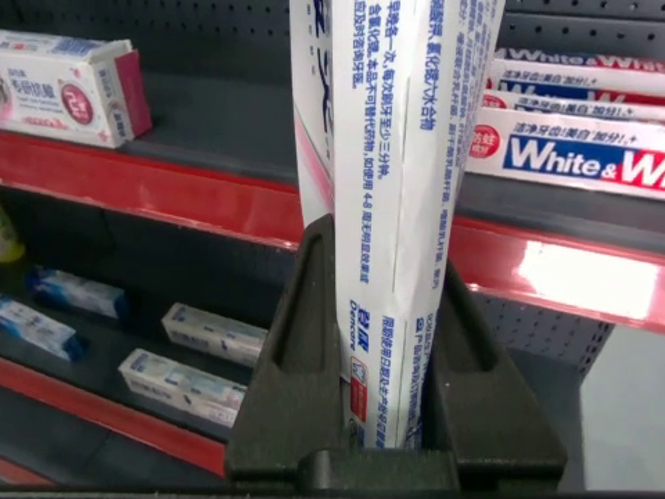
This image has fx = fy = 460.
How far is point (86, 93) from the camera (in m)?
0.319
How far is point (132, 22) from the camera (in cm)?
60.3
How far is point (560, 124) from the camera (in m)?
0.259
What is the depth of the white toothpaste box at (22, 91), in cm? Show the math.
Real span ≈ 7.6 cm
Opposite edges: (19, 131), (28, 34)
Apparent span = sqrt((28 - 19)^2 + (131 - 34)^2) = 97 px
Distance from the camera = focal length * real span / apparent span = 460 * 7.6 / 97 = 36.0 cm
